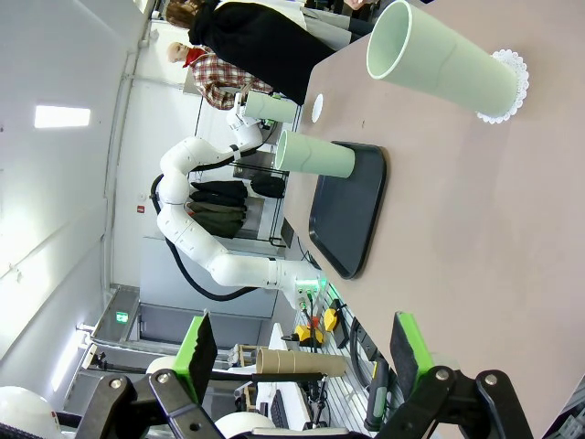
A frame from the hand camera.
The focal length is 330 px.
**In this image, is the placed cup near [302, 153] narrower than 4 centimetres?**
no

**How long is the placed cup near [302, 153], measured along its longest visible side, in centimetres?**
approx. 16.8 centimetres

